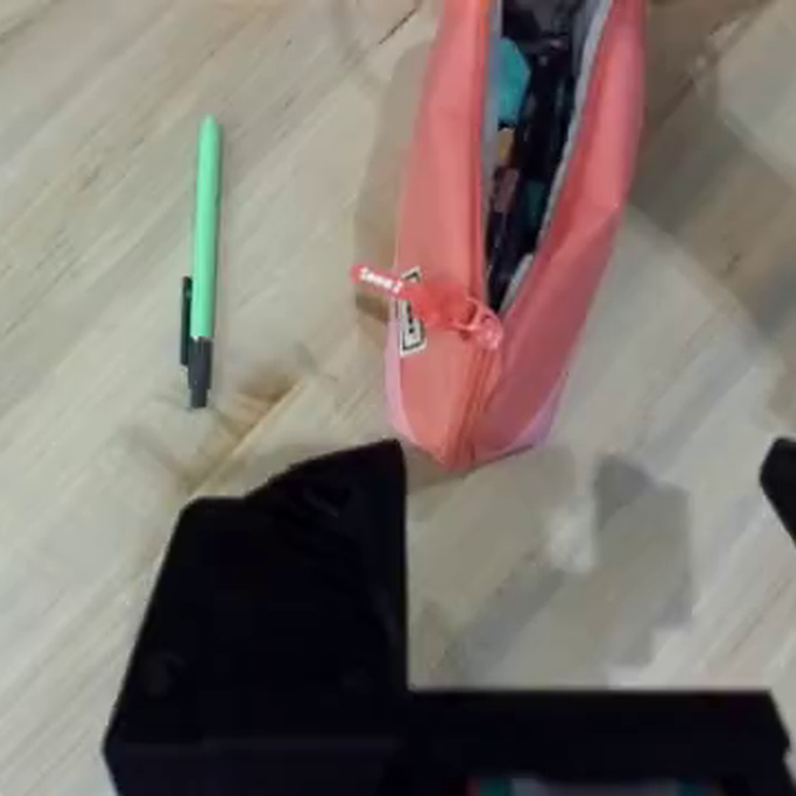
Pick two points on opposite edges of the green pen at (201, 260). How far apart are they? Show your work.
Actual size ≈ 14.5 cm
Edge pixels: (194, 408), (208, 118)
Apparent size = √((208 − 194)² + (408 − 118)²) = 290 px
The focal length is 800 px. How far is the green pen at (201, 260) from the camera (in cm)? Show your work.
Distance from the camera = focal length × actual size / apparent size = 800 × 14.5 / 290 = 40.0 cm
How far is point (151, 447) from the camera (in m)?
0.384
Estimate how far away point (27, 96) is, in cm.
40.5
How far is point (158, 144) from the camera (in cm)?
40.5
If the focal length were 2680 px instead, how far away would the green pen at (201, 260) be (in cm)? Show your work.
Distance from the camera = focal length × actual size / apparent size = 2680 × 14.5 / 290 = 134.0 cm
